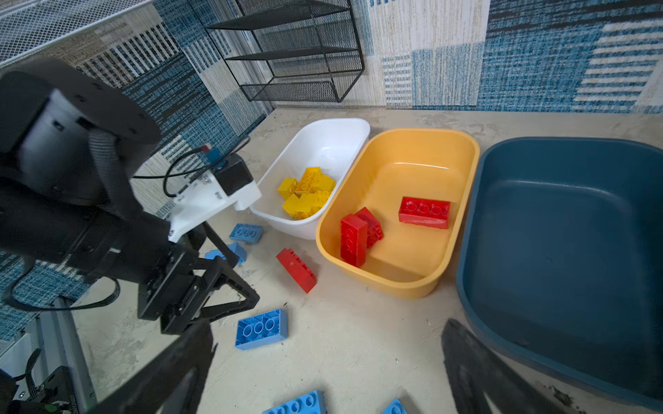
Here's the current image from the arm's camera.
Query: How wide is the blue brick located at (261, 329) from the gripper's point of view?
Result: roughly 0.04m
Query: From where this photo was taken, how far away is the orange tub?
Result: roughly 0.41m
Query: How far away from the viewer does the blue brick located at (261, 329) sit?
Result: roughly 0.30m
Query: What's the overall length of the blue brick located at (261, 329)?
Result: roughly 0.07m
